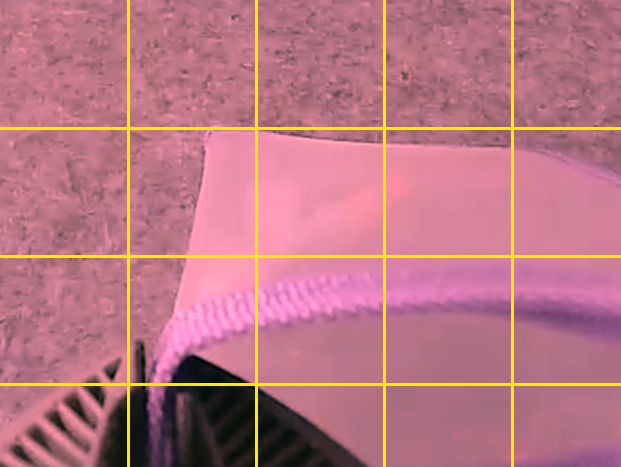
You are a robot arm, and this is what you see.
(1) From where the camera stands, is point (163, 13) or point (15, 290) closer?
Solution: point (15, 290)
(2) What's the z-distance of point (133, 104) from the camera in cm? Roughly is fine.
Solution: 31 cm
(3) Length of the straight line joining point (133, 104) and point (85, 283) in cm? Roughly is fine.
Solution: 8 cm
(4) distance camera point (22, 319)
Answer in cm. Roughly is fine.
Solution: 27 cm
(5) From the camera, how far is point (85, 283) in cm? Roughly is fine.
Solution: 28 cm
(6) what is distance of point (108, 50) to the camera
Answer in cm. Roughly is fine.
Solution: 32 cm
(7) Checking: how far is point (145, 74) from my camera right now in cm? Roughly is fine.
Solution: 32 cm
